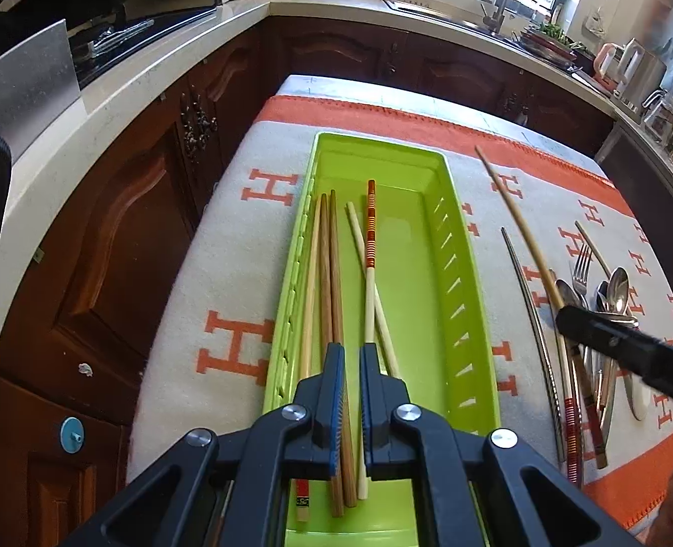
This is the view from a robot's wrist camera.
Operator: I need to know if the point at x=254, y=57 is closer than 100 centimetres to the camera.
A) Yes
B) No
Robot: A) Yes
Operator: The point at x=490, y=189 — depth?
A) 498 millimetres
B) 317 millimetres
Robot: B) 317 millimetres
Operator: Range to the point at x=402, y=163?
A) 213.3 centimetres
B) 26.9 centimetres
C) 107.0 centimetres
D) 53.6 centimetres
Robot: B) 26.9 centimetres
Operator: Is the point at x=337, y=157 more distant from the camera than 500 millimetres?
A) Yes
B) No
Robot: B) No
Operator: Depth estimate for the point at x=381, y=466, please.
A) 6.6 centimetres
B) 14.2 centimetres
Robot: A) 6.6 centimetres
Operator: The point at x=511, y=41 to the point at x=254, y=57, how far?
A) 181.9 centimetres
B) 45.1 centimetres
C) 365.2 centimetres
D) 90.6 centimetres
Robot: D) 90.6 centimetres
